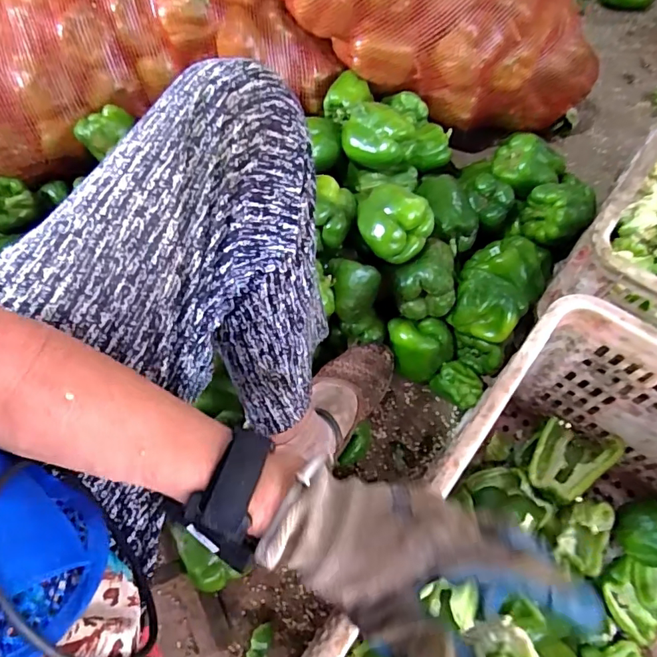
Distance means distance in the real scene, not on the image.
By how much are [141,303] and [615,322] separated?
429mm

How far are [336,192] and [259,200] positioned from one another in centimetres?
33.4

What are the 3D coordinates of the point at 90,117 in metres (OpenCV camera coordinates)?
(-0.354, -0.314, 0.741)

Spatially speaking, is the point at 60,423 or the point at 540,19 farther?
the point at 540,19

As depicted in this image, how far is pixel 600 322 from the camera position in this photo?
492 mm

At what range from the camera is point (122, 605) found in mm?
274

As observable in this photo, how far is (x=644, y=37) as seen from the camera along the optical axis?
3.609 ft

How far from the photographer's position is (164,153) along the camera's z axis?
1.127 ft

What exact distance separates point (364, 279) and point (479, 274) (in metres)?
0.156

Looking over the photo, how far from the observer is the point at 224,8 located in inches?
30.03

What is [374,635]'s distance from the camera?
238 mm

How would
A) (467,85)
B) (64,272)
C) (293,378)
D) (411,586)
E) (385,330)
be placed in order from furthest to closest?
(467,85) → (385,330) → (293,378) → (64,272) → (411,586)

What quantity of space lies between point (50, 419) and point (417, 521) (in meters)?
0.202

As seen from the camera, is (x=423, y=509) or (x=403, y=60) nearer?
(x=423, y=509)

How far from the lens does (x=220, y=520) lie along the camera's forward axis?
0.842 feet

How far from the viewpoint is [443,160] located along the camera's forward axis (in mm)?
782

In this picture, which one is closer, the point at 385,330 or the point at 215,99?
the point at 215,99

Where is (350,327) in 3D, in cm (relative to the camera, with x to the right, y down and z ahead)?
(3.1, -0.1, 69.7)

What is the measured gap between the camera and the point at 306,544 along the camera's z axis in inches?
10.08

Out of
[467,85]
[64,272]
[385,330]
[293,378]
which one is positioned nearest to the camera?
[64,272]

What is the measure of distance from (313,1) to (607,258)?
1.718 ft

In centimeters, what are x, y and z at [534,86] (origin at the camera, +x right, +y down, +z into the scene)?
(34.6, -40.6, 83.8)
